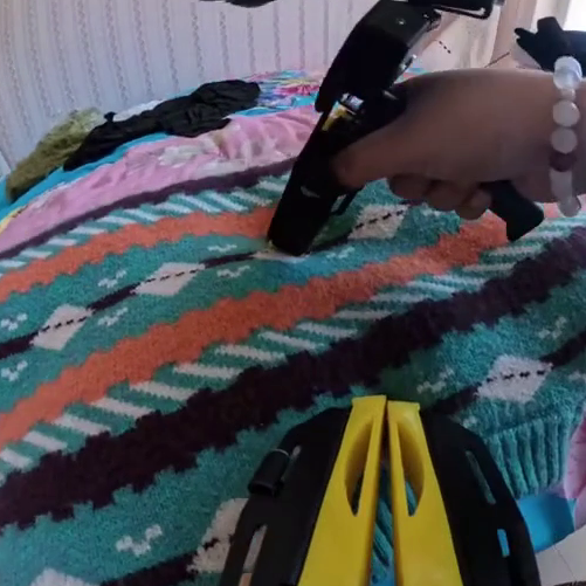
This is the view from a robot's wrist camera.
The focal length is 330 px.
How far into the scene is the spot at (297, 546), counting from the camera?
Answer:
Depth: 5.8 cm.
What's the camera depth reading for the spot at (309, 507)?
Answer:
Its depth is about 6.9 cm.
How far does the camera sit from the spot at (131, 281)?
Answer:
Estimated at 28.5 cm.
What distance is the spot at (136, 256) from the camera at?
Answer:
About 31.5 cm.
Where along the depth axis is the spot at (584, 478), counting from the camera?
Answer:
14.6 cm.
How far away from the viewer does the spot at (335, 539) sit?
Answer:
Approximately 5.9 cm.
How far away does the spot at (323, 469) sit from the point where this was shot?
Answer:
I'd say 8.0 cm.
